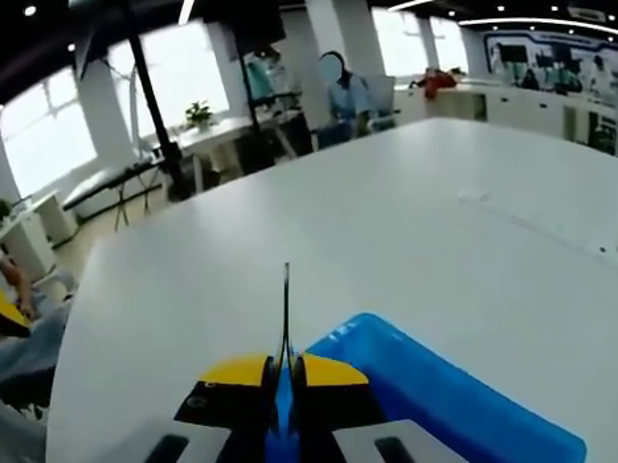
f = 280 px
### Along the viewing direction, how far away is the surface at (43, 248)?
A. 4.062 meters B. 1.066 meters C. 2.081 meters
C.

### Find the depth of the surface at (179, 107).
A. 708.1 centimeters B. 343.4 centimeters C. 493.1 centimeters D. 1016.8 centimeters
B.

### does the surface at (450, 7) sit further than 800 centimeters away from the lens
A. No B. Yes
A.

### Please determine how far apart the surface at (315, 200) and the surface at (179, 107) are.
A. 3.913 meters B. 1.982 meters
A.

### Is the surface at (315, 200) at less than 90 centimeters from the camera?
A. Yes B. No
A.

